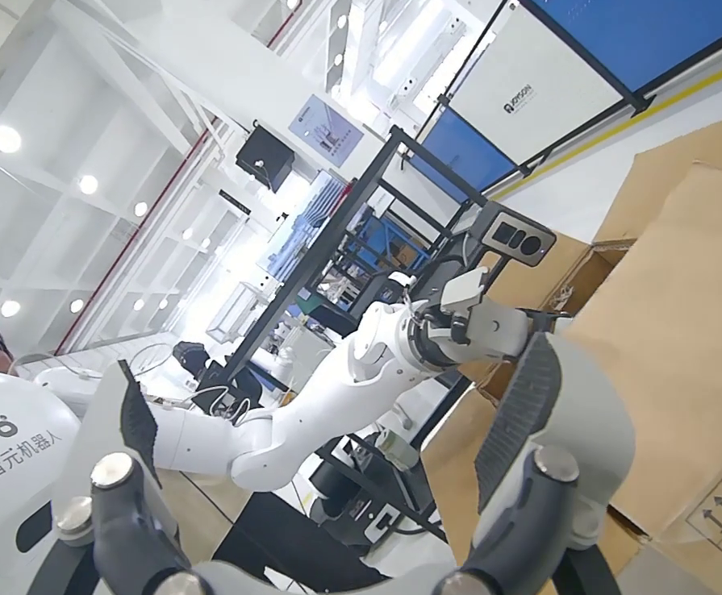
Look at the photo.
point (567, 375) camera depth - 8.3 cm
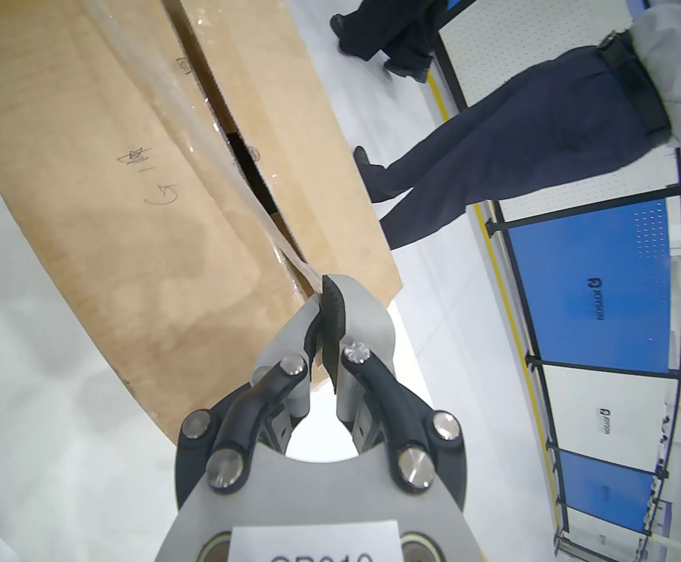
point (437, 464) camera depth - 6.1 cm
